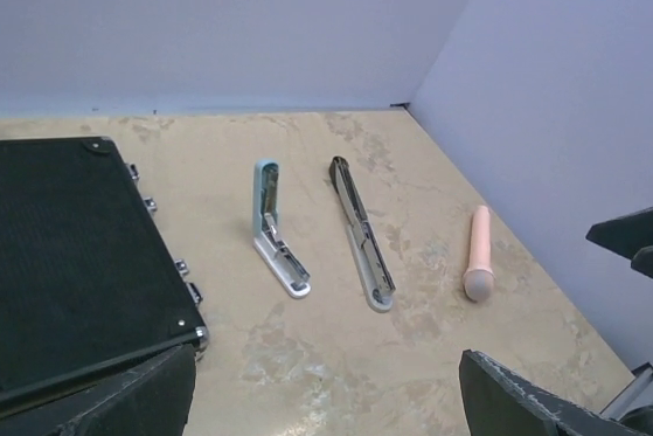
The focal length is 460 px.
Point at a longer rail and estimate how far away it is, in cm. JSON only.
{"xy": [361, 233], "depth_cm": 67.6}
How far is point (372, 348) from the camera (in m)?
0.586
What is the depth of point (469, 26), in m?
0.904
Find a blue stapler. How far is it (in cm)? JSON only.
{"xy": [277, 229], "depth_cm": 58.7}
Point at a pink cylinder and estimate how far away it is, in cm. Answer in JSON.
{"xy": [478, 254], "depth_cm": 74.4}
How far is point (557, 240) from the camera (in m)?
0.857
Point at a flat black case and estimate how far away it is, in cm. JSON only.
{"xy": [64, 265], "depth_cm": 42.0}
